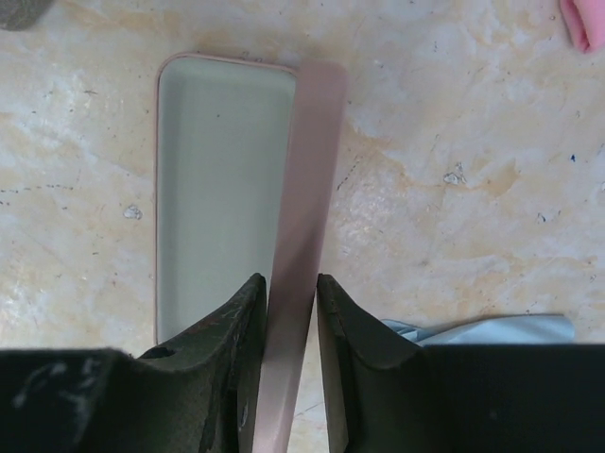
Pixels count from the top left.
Report the depth value at the spot at pixel column 308, row 377.
[1] 41 centimetres
[2] 24 centimetres
Answer: [2] 24 centimetres
Looking at this photo, what's the depth of the spot at pixel column 262, row 213?
[1] 20 centimetres
[2] 48 centimetres
[3] 31 centimetres
[4] 13 centimetres
Answer: [1] 20 centimetres
Using depth, how far is the spot at pixel column 210, row 236 from the spot at pixel column 308, row 352?
[1] 14 centimetres
[2] 10 centimetres
[3] 20 centimetres
Answer: [2] 10 centimetres
The spot at pixel column 210, row 236 vs the spot at pixel column 236, row 72, which is nearer the lens?
[1] the spot at pixel column 236, row 72
[2] the spot at pixel column 210, row 236
Answer: [1] the spot at pixel column 236, row 72
Distance between the spot at pixel column 167, row 39 and the spot at pixel column 92, row 208 please
[1] 10 centimetres
[2] 15 centimetres
Answer: [1] 10 centimetres
Range to the spot at pixel column 167, row 39?
[1] 17 centimetres
[2] 9 centimetres
Answer: [1] 17 centimetres
Tell me the distance from the viewpoint to the spot at pixel column 92, row 208.
[1] 35 centimetres
[2] 11 centimetres
[3] 20 centimetres
Answer: [3] 20 centimetres
How far back from the lens is the spot at pixel column 308, row 352?
[1] 23 centimetres
[2] 14 centimetres
Answer: [1] 23 centimetres
